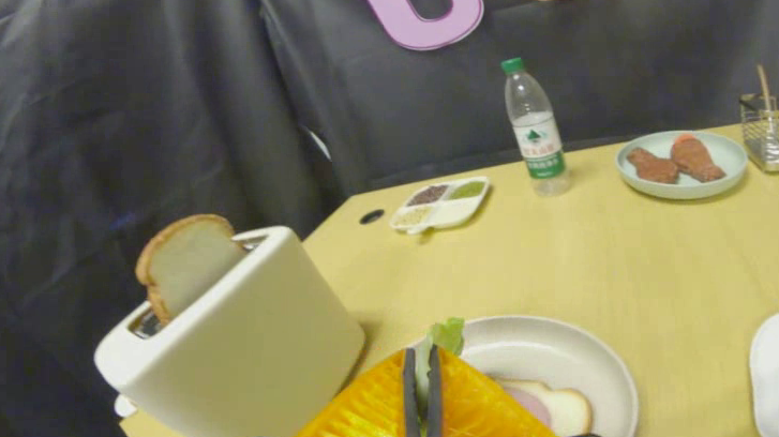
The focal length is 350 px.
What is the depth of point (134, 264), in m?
0.571
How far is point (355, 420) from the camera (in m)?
0.090
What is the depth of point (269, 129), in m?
0.902
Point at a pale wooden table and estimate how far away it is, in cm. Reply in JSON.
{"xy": [697, 269], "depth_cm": 27.3}
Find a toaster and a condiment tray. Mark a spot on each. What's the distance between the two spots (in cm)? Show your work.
Toaster: at (248, 345), depth ~ 21.5 cm
Condiment tray: at (439, 206), depth ~ 62.0 cm
Gap across the image ~ 19.9 cm
Depth gap = 62.0 - 21.5 = 40.5 cm
Total distance = sqrt(gap across the image**2 + depth gap**2) = sqrt(19.9**2 + 40.5**2) = 45.1 cm
